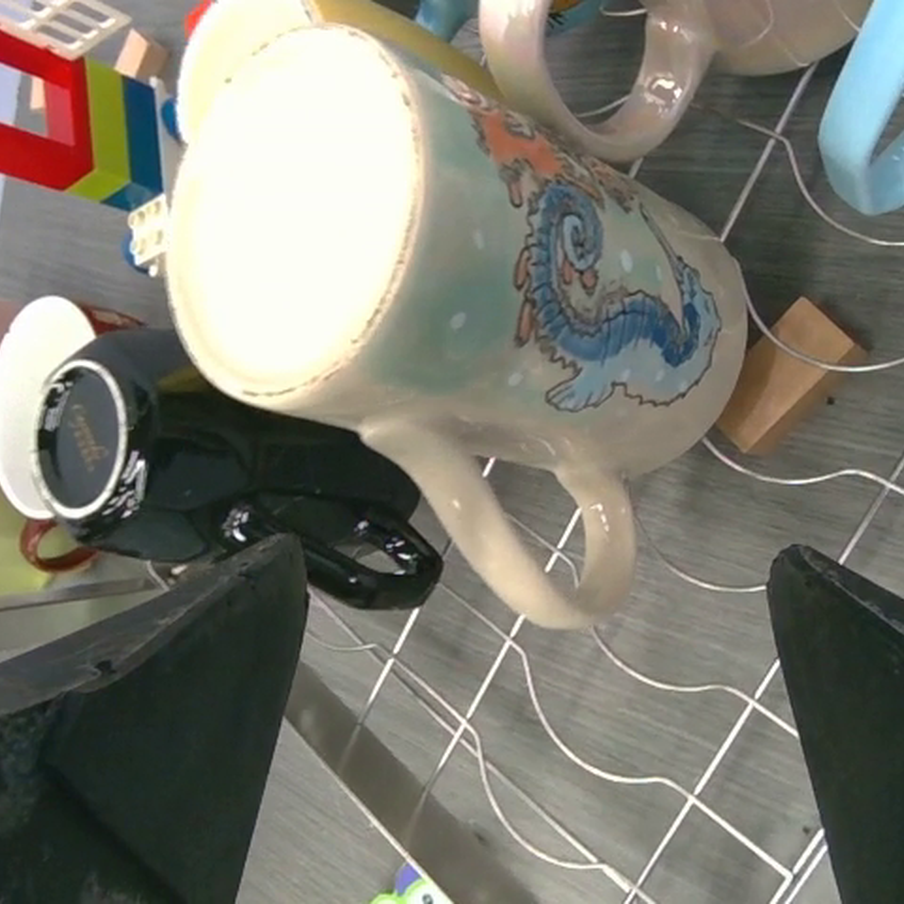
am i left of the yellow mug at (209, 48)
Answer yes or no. No
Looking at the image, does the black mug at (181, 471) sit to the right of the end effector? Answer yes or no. No
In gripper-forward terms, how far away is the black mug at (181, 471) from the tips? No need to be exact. 65 mm ahead.
